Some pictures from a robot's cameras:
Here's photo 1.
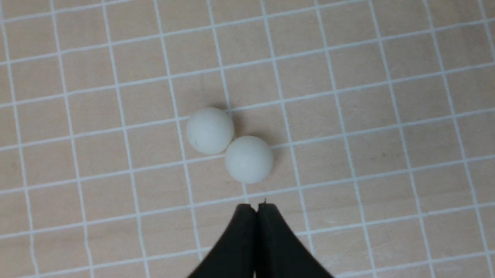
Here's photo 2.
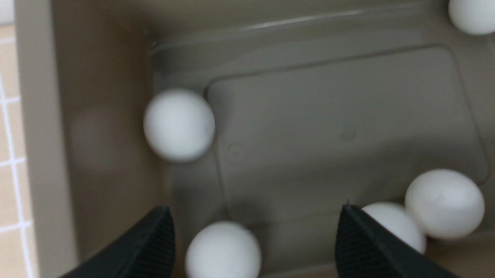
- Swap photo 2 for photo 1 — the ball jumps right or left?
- Left
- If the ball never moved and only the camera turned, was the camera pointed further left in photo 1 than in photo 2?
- No
